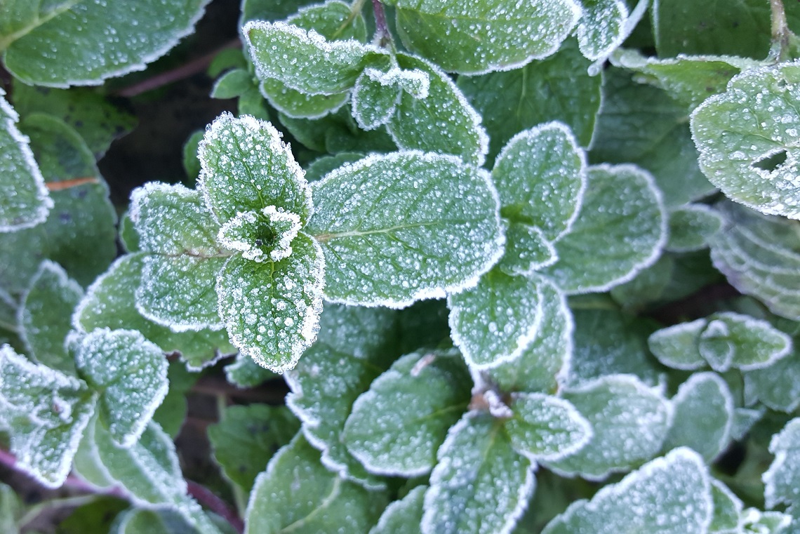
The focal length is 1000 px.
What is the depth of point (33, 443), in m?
0.16
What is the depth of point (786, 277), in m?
0.18
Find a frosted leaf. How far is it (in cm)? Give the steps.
Position in the image: (405, 229)
Edges: (315, 238), (497, 216)
Size in the image = sqrt((497 - 315)**2 + (238 - 216)**2) = 183 px
True size ~ 2.8 cm
Depth = focal length * true size / size in the image = 1000 * 2.8 / 183 = 15.3 cm
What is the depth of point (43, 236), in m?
0.19
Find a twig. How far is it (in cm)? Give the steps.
Position in the image: (175, 74)
Edges: (116, 94), (241, 43)
Size in the image = sqrt((241 - 116)**2 + (94 - 43)**2) = 135 px
True size ~ 2.7 cm
Depth = focal length * true size / size in the image = 1000 * 2.7 / 135 = 20.0 cm
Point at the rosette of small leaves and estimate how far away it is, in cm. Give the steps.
Position in the image: (234, 246)
Edges: (215, 121), (253, 359)
Size in the image = sqrt((253 - 215)**2 + (359 - 121)**2) = 241 px
True size ~ 3.4 cm
Depth = focal length * true size / size in the image = 1000 * 3.4 / 241 = 14.1 cm
